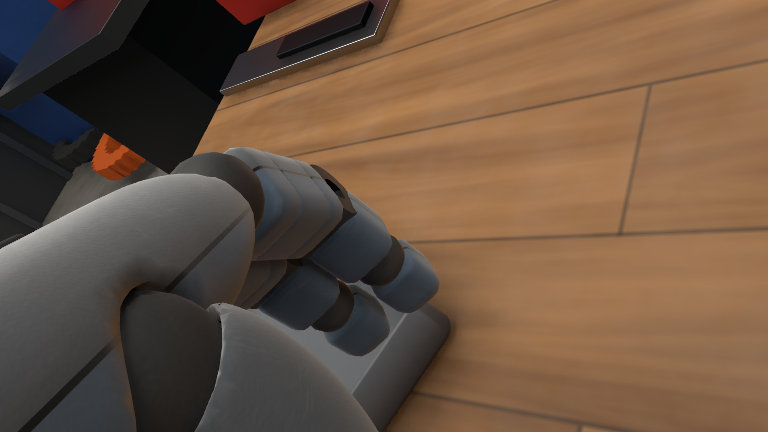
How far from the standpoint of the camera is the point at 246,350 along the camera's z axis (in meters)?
0.073

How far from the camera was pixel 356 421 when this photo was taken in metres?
0.080

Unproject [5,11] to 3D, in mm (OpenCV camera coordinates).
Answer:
(-1906, -1030, 3306)

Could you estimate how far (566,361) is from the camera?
32.6 centimetres

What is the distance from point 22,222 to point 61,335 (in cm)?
472.7

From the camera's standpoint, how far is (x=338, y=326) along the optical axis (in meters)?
0.175

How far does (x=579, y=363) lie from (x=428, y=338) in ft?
0.285

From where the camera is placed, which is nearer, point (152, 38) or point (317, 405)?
point (317, 405)

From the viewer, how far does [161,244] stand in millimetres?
82

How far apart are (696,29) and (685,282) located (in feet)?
0.533

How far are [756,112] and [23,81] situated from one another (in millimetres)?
1869

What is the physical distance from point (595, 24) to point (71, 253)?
42.9 centimetres

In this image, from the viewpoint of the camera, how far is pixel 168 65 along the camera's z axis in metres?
1.591

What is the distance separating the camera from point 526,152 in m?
0.420

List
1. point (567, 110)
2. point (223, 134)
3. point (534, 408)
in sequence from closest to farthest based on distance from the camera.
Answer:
point (534, 408) < point (567, 110) < point (223, 134)

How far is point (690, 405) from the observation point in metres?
0.277

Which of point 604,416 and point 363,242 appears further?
point 604,416

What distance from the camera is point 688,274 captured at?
30.8 centimetres

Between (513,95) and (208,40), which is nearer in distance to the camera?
(513,95)

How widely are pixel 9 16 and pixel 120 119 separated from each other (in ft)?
6.146

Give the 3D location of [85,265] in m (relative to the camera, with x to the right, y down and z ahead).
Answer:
(-0.032, 0.005, 0.070)

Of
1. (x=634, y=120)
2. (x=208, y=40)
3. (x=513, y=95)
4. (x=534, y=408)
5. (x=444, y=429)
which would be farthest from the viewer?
(x=208, y=40)

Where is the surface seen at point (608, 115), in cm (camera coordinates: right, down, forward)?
(13.4, -6.0, 39.1)
